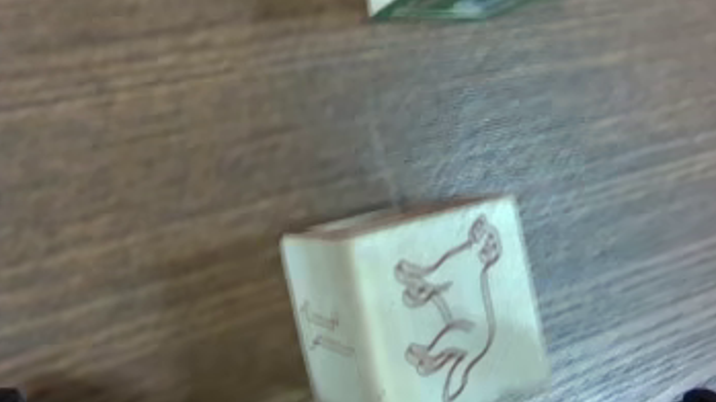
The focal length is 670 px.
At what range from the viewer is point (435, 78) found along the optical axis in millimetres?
131

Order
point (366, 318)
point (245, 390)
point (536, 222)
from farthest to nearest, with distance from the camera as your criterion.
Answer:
point (536, 222) → point (245, 390) → point (366, 318)

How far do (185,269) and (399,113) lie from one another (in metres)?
0.049

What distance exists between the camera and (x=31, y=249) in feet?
0.332

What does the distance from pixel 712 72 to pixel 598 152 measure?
44mm

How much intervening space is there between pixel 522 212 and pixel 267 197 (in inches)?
2.14

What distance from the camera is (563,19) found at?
0.145 meters

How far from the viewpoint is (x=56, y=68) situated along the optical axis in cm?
10.3

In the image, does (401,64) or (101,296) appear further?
(401,64)

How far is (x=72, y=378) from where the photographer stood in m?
0.103

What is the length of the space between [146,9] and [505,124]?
7.3cm

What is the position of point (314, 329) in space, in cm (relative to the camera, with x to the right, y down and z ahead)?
(-0.7, 2.1, 11.0)

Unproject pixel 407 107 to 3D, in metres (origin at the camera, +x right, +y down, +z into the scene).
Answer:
(0.009, -0.018, 0.128)

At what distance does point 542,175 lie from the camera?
0.141m

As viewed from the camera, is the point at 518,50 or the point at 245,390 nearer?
the point at 245,390

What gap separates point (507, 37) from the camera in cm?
13.9

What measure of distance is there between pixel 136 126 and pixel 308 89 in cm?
3.1

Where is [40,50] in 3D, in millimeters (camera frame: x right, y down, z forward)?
(-49, -23, 102)

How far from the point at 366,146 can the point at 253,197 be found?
2.4 cm

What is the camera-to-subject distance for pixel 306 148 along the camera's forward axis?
120mm

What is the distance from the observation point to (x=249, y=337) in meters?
0.114

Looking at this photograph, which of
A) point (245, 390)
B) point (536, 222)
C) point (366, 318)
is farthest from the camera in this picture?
point (536, 222)

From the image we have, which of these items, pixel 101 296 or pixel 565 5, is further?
pixel 565 5
